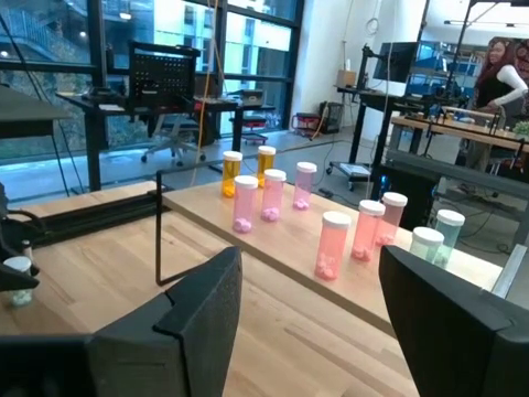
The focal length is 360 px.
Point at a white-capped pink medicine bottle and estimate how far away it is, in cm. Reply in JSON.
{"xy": [273, 175], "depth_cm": 43.2}
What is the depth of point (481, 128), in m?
2.75
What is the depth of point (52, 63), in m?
3.22
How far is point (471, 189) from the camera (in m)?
3.31
